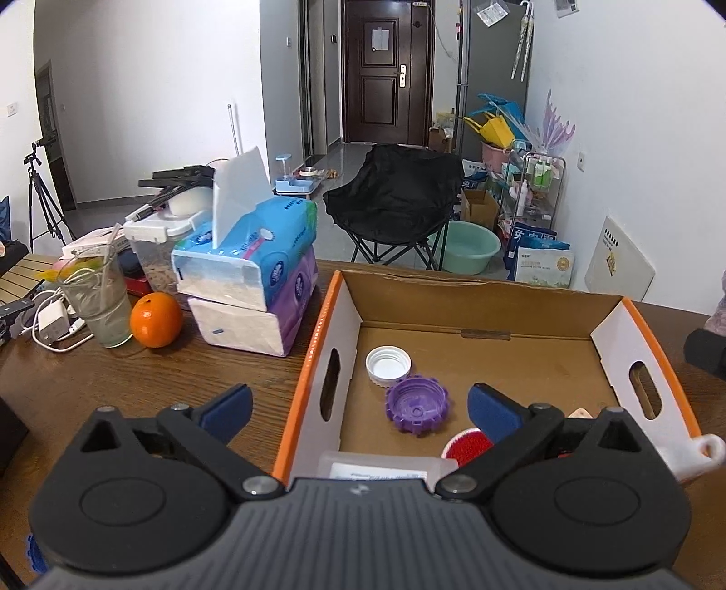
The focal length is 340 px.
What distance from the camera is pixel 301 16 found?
7.665 ft

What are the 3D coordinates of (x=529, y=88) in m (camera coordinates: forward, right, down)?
(2.025, 1.310, -1.673)

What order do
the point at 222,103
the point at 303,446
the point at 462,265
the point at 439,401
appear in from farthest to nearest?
1. the point at 222,103
2. the point at 462,265
3. the point at 439,401
4. the point at 303,446

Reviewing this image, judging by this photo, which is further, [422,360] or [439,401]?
[422,360]

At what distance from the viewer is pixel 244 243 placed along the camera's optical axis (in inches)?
10.67

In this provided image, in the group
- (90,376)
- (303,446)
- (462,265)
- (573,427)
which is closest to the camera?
(573,427)

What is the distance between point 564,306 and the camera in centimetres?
32.0

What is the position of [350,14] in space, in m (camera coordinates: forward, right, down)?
(3.123, -0.146, -3.635)

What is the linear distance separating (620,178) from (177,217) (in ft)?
4.732

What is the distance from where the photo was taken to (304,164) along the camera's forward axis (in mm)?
3197

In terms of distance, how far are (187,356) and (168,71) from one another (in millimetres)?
2903

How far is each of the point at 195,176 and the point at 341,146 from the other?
13.510ft

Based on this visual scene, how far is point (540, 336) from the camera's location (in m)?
0.349

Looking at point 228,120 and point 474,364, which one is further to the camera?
point 228,120

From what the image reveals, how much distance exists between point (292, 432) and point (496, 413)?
12.6cm

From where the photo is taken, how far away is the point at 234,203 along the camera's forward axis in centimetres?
27.7

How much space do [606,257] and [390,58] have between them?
12.427ft

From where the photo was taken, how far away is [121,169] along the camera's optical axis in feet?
8.548

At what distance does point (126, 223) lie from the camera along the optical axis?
33.1 centimetres

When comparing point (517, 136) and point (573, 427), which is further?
point (517, 136)

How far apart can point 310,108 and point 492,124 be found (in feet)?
6.588

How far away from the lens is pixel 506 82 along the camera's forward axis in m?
2.089

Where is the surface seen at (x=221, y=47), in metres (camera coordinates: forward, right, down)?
(1.836, -1.048, -1.906)
